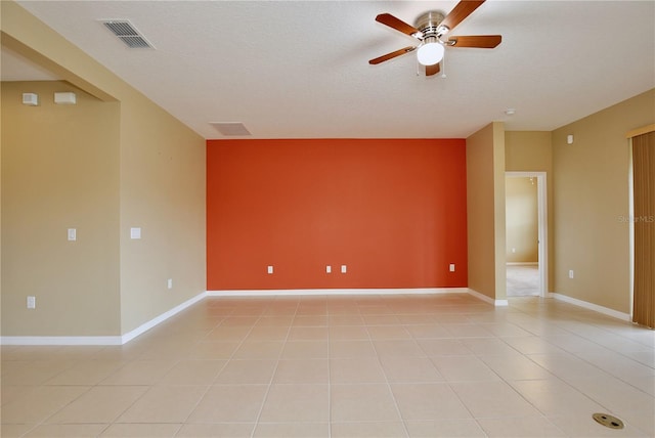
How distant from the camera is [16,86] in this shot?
122 inches

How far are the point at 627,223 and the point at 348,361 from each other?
4.06 meters

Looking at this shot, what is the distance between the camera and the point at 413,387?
88.0 inches

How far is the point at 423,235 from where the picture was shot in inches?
211

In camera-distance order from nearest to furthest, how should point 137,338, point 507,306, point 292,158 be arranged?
point 137,338 → point 507,306 → point 292,158

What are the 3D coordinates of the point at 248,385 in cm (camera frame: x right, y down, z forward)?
(-63, 131, 229)

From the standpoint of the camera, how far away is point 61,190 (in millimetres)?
3098

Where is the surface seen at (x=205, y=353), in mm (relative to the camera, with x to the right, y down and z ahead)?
(-1213, 1335, 2883)

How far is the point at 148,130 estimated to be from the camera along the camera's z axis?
3.63 m

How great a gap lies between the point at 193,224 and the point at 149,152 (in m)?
1.51

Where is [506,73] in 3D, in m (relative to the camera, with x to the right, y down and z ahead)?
(1.85, -1.51, 3.01)

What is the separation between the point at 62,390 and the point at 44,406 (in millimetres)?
218

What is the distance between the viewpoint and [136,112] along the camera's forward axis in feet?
11.1

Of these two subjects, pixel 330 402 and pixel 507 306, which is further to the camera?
pixel 507 306

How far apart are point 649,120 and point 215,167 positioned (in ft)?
20.4

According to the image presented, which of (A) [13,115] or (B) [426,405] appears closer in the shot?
(B) [426,405]

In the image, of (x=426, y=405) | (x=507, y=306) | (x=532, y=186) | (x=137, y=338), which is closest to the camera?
(x=426, y=405)

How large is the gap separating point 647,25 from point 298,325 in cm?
430

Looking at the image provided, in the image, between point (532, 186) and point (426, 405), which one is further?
point (532, 186)

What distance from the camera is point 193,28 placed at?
2.29 m

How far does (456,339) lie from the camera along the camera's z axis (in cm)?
318

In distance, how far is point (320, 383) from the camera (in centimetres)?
231

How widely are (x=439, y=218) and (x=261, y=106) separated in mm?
3624
